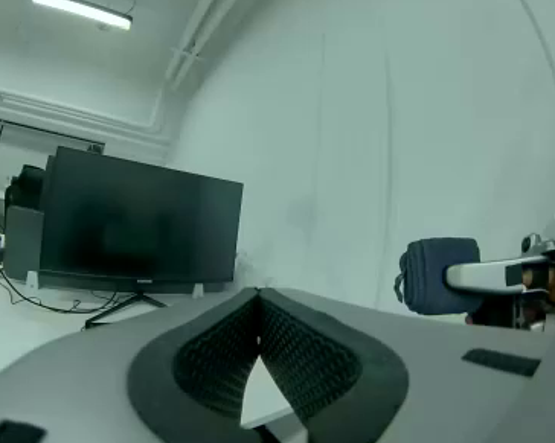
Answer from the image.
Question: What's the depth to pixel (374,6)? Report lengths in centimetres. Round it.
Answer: Pixel (374,6) sits about 67 centimetres away.

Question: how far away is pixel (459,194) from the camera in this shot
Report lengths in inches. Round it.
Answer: Approximately 20 inches.

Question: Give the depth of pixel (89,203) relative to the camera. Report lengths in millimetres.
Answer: 513 millimetres, roughly.

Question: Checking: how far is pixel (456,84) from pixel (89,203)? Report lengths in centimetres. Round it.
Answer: Roughly 107 centimetres.

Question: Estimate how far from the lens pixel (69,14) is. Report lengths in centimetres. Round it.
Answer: 154 centimetres, roughly.

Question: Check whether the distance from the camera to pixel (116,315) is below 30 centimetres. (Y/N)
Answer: N.

